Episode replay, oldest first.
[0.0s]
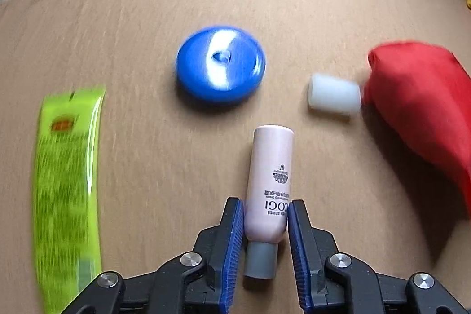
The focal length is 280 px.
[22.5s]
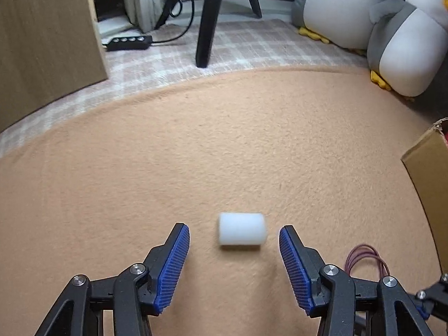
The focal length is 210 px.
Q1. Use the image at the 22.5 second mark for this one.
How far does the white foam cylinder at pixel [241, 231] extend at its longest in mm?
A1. 31 millimetres.

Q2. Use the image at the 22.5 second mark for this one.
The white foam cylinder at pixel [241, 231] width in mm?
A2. 22 millimetres.

